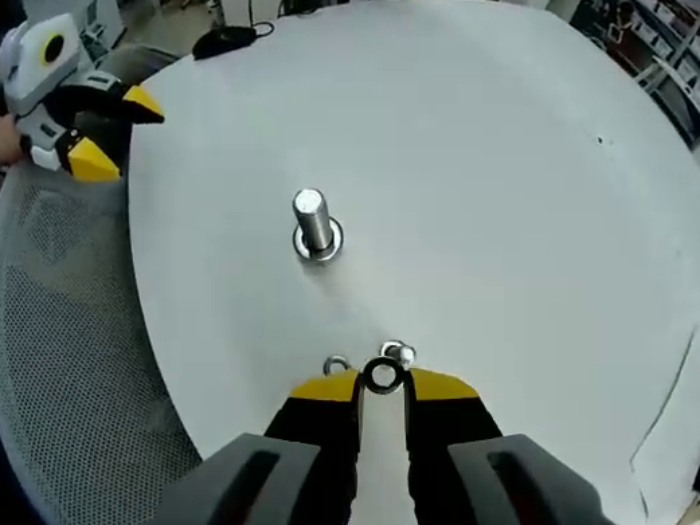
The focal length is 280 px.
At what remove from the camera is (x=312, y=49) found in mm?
316

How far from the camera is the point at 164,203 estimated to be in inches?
9.32

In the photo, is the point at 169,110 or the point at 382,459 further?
the point at 169,110

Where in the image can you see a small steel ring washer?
(384, 377)

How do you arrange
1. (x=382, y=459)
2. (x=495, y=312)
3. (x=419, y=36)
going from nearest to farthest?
(x=382, y=459)
(x=495, y=312)
(x=419, y=36)

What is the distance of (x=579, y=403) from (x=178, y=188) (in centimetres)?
43.5

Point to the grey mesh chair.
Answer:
[58,369]

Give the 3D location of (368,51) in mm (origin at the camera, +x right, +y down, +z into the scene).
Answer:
(20, -288, 310)

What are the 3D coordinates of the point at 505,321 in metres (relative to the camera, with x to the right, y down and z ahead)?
(0.122, 0.049, 0.197)

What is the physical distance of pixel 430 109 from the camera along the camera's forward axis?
0.268 meters

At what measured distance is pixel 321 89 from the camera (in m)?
0.281

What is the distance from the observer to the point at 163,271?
8.42 inches

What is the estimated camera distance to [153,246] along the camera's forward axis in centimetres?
22.2

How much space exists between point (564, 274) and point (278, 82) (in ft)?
1.244

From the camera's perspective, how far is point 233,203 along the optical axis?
0.766ft

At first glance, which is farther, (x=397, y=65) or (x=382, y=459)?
(x=397, y=65)

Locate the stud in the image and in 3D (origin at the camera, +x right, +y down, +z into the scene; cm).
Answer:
(316, 223), at (-2.0, -2.3, 16.5)

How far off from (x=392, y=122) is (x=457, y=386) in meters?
0.253

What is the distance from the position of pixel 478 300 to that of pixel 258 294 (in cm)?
16.9

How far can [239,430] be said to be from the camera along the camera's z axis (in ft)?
0.571
